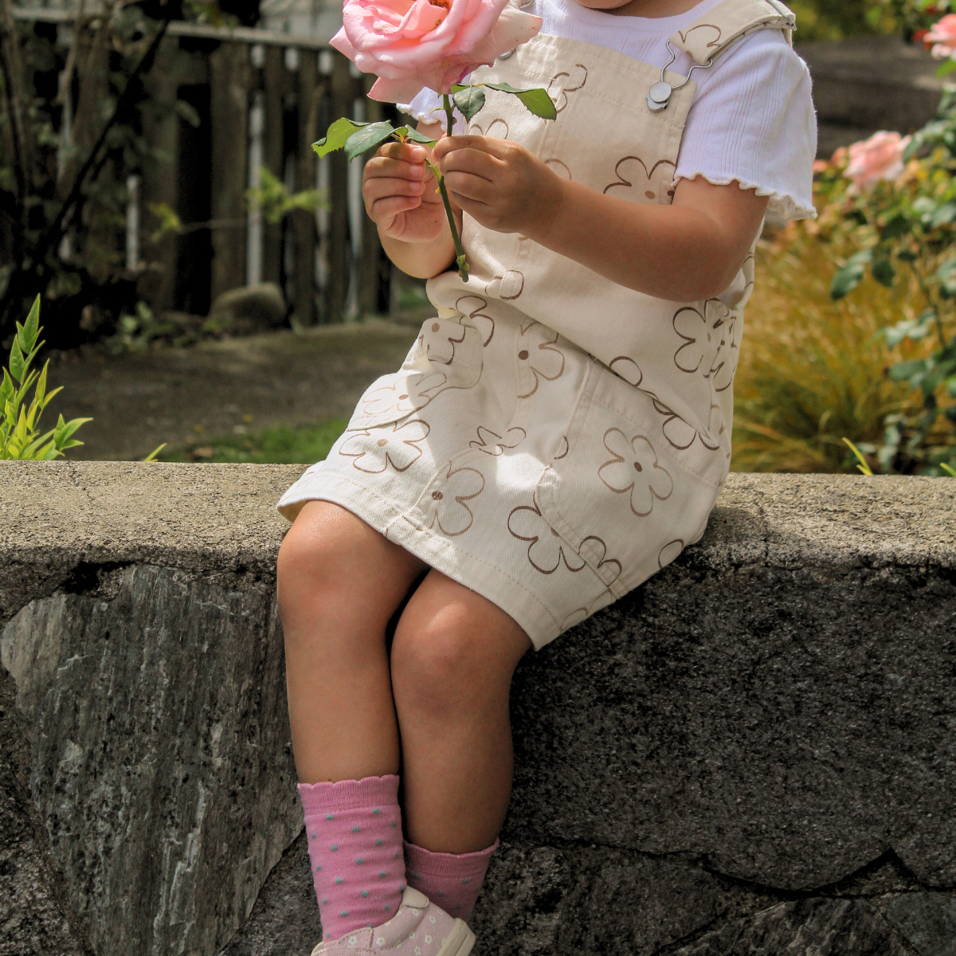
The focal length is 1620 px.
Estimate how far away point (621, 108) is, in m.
1.050
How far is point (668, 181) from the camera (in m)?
1.052
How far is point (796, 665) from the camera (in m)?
1.052
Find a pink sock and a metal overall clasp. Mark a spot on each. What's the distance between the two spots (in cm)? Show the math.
Pink sock: at (354, 851), depth ≈ 94.8 cm
Metal overall clasp: at (665, 87), depth ≈ 103.7 cm
Offset in the image plane ≈ 50.5 cm
Depth offset = 103.7 − 94.8 = 8.9 cm
Total distance = √(offset in the image plane² + depth offset²) = √(50.5² + 8.9²) = 51.3 cm
